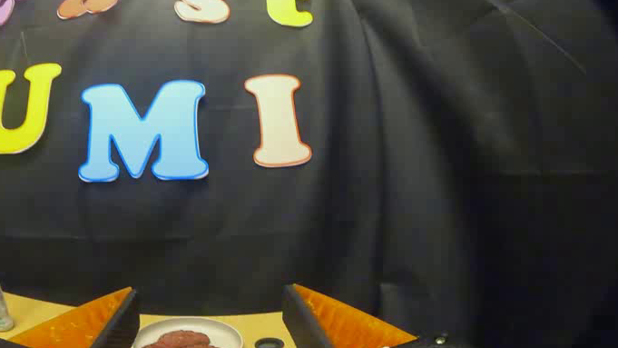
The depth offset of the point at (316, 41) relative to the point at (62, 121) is 29 cm.
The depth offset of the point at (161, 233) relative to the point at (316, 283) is -15 cm.
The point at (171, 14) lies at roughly 67 cm from the camera.
